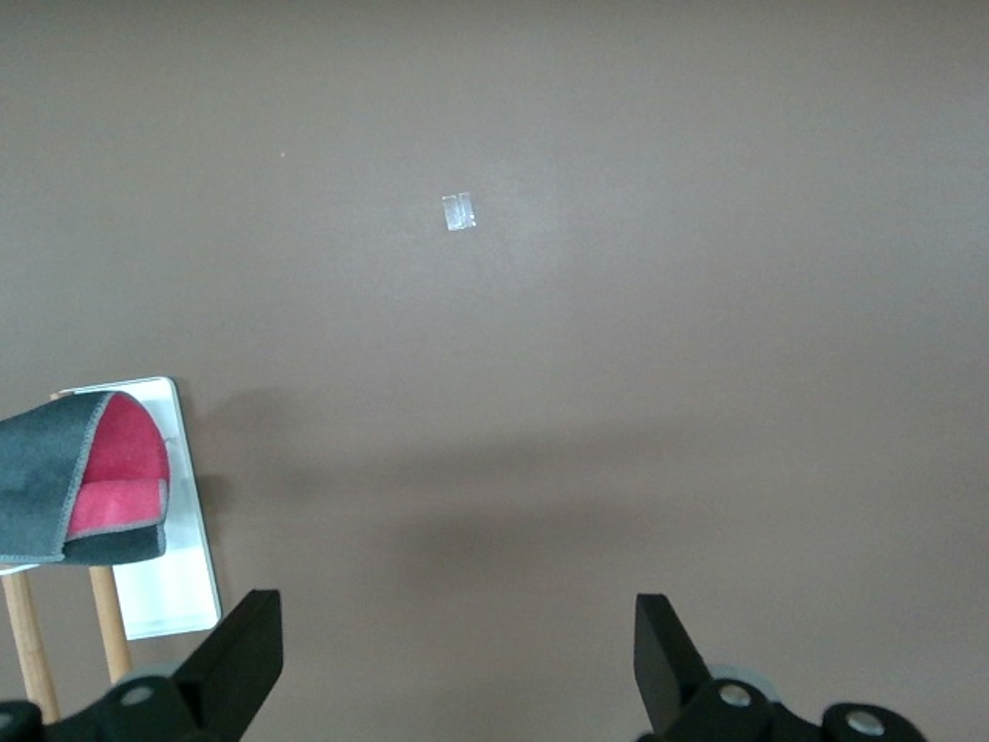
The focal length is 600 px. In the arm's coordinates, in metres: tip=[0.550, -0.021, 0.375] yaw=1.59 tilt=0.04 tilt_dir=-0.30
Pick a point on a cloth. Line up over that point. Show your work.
Cloth: pixel (85, 481)
Going straight down, the gripper lands at: (493, 393)
Error right in the picture ≈ -0.305 m
Error up in the picture ≈ -0.044 m
Picture right, in the arm's axes = (cos(yaw), sin(yaw)) = (cos(1.59), sin(1.59)) = (-0.019, 1.000)
Picture up, in the arm's axes = (-sin(yaw), cos(yaw)) = (-1.000, -0.019)
Move = error right × picture right + error up × picture up = -0.305 × (-0.019, 1.000) + (-0.044) × (-1.000, -0.019) = (0.050, -0.304) m
Target = tip + move = (0.550, -0.021) + (0.050, -0.304) = (0.600, -0.325) m
Distance to move = √(0.050² + (-0.304)²) = 0.308 m
Lined up before moving (within 0.02 m)? 0.308 ≥ 0.02, so no
